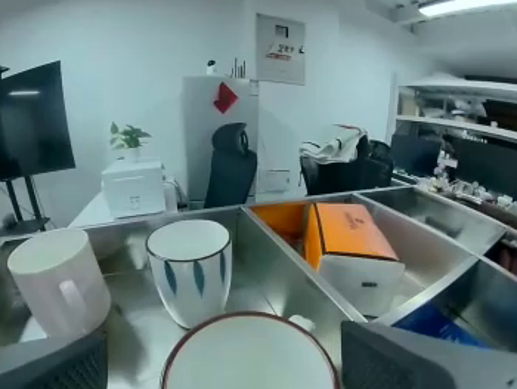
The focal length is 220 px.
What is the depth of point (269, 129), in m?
1.859
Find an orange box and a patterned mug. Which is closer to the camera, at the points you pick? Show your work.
Orange box: at (352, 235), depth ~ 22.7 cm
Patterned mug: at (192, 269), depth ~ 17.4 cm
Compare the depths: 17.4 < 22.7
Closer: patterned mug
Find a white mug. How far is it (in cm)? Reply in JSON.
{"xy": [59, 281], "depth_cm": 15.7}
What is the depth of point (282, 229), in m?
0.352
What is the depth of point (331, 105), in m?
1.946
